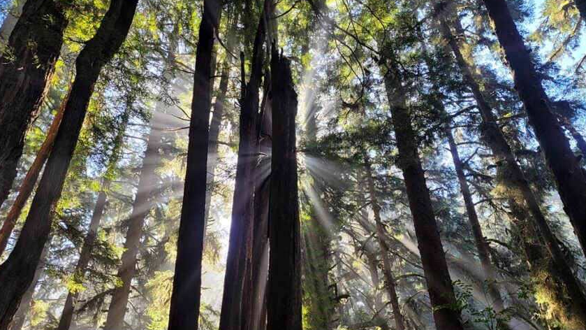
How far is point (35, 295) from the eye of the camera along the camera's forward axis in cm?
2881

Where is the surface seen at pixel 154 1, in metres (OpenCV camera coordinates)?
(-3.36, -3.96, 6.68)

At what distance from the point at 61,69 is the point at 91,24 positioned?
2173mm

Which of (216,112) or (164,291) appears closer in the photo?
(164,291)

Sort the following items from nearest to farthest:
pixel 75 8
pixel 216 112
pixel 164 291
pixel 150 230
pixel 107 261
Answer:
pixel 75 8 < pixel 107 261 < pixel 164 291 < pixel 216 112 < pixel 150 230

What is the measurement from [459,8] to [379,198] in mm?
7894

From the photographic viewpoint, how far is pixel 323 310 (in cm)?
777

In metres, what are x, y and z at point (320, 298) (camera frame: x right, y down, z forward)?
(0.79, 3.76, 7.91)

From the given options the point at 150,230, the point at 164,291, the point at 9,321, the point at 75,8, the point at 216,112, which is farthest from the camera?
the point at 150,230

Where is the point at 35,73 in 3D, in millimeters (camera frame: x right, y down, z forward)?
(-3735, -1335, 3983)

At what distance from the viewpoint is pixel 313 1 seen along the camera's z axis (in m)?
5.92

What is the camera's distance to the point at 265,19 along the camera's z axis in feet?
16.6

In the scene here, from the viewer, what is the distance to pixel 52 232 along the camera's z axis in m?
5.59

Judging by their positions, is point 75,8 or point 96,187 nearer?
point 75,8

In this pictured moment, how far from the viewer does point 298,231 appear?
3102 mm

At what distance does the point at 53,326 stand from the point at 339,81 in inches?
561

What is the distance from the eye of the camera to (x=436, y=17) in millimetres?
9992

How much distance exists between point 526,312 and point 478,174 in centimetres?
495

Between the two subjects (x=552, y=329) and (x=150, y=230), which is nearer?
(x=552, y=329)

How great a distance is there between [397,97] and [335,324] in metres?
8.15

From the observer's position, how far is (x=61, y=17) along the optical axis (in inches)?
172

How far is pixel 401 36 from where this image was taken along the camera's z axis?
5.94 meters

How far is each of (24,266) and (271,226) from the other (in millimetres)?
2890
